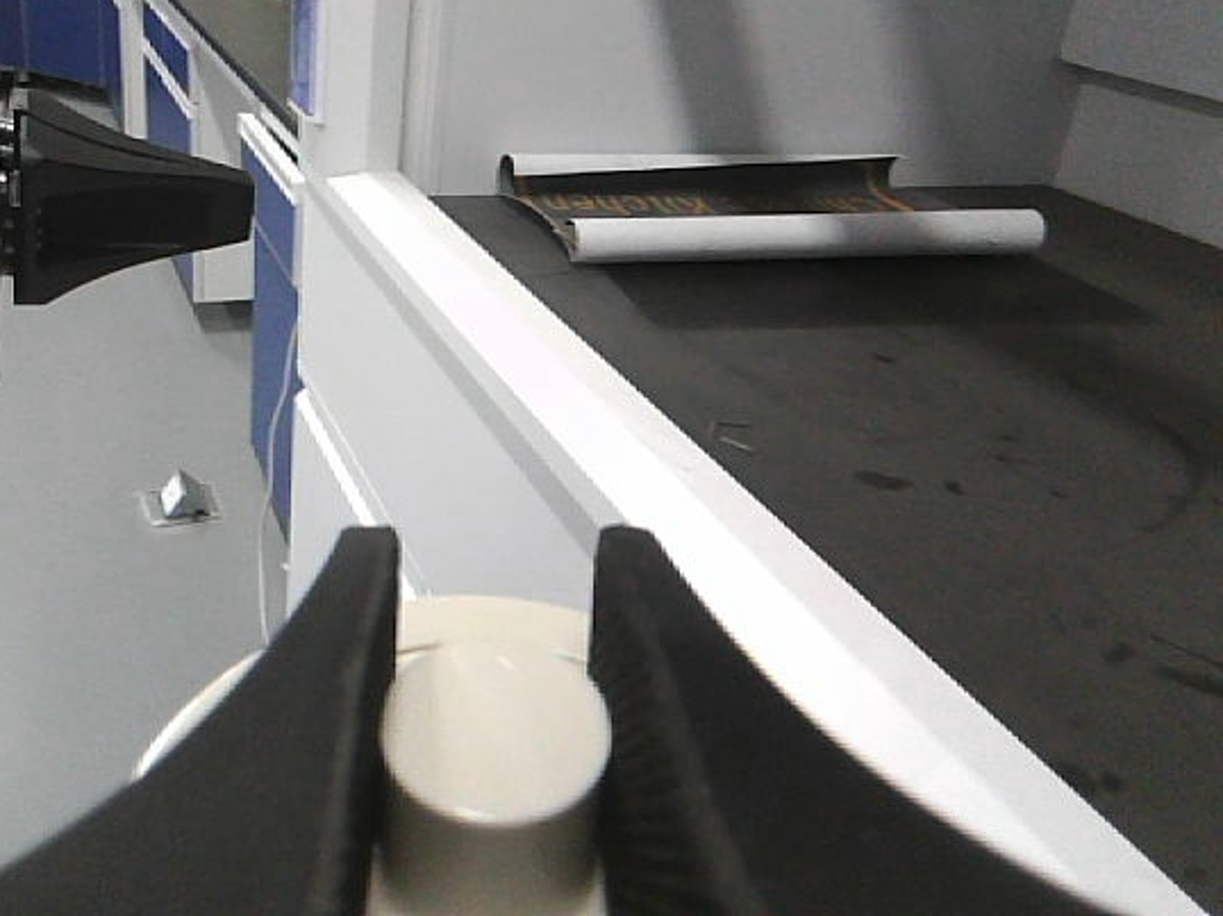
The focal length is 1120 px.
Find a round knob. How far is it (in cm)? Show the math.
Position in the image: (492, 758)
Edge pixels: (392, 777), (598, 777)
Size in the image = 598 - 392 = 206 px
Actual size ≈ 1.9 cm
Distance = focal length × actual size / size in the image = 1120 × 1.9 / 206 = 10.3 cm
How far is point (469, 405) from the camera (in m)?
0.67
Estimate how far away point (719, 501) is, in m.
0.49
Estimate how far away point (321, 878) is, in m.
0.07
